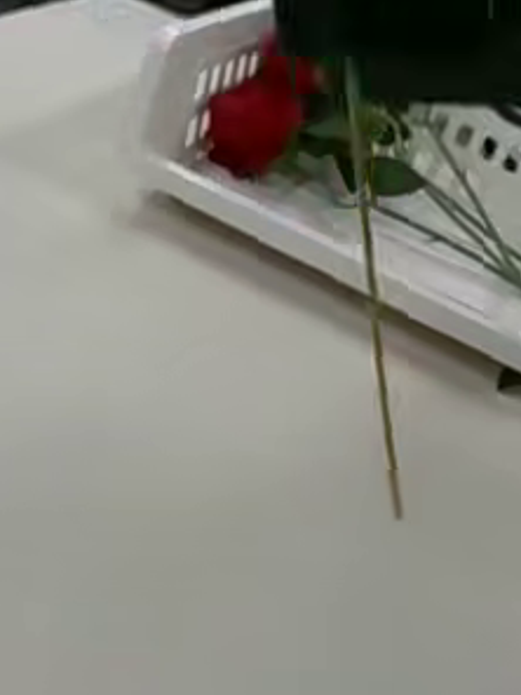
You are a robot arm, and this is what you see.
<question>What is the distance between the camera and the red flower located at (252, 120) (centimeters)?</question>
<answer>73</answer>
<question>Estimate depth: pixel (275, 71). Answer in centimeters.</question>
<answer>75</answer>
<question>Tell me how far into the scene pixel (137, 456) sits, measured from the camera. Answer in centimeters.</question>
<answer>48</answer>
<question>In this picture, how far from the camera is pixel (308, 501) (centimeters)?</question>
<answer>49</answer>
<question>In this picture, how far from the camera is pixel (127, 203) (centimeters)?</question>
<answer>69</answer>
